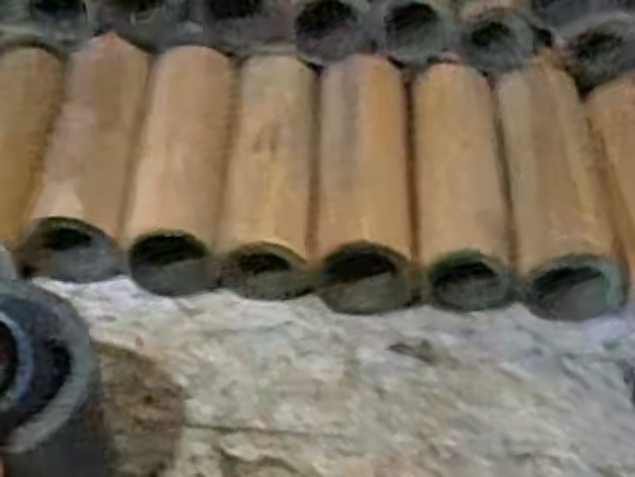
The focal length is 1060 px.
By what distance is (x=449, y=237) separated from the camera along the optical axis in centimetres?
59.5

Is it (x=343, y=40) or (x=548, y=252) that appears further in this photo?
(x=343, y=40)

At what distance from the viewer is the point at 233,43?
27.29 inches

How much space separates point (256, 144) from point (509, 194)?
0.15 metres

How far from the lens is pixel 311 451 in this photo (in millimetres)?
519

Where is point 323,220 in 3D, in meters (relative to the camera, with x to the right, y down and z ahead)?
(0.003, -0.010, 0.591)

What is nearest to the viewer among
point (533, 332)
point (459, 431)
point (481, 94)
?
point (459, 431)

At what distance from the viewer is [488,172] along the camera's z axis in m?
0.63

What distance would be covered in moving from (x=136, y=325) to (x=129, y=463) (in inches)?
3.85

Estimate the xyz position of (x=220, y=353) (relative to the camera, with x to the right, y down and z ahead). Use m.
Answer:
(-0.052, 0.061, 0.563)

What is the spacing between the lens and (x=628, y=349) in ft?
1.87

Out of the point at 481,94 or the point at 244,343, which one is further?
the point at 481,94

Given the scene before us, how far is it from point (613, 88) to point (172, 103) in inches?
11.02

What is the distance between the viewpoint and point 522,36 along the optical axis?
26.43 inches

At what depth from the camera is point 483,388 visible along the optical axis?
1.818 feet

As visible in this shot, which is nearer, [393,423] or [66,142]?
[393,423]

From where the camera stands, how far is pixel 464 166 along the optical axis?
2.080 ft

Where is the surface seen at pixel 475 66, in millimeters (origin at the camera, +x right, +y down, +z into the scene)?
(102, -110, 685)

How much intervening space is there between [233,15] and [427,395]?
0.28 meters

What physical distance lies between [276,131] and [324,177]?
0.163 ft

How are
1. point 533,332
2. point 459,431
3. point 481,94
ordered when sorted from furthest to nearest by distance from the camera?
point 481,94
point 533,332
point 459,431

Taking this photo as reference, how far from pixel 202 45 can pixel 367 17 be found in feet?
0.36

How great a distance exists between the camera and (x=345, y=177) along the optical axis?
612mm
